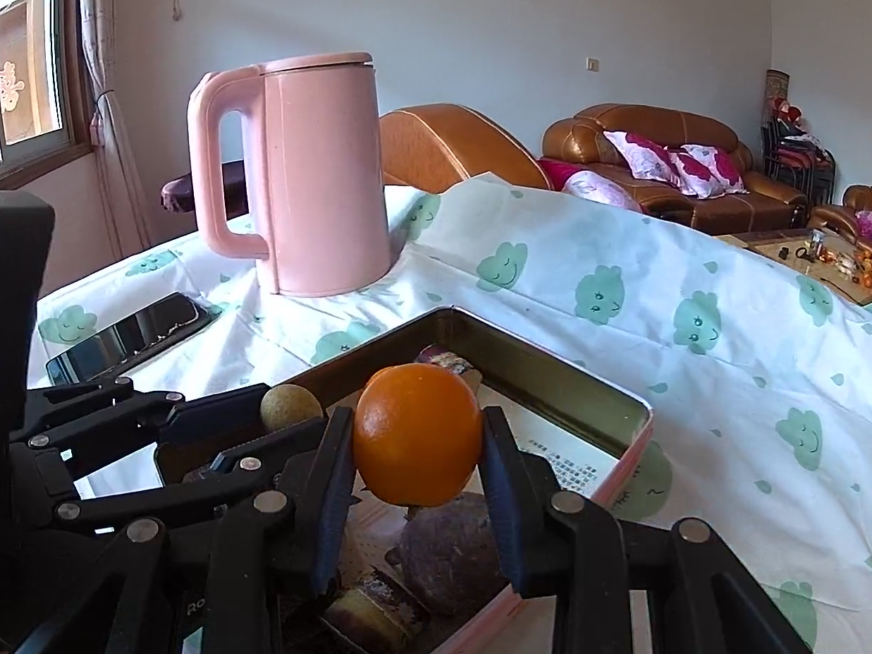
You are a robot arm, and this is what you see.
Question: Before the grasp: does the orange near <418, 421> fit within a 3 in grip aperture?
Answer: yes

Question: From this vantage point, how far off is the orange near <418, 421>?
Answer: It's 0.103 m away.

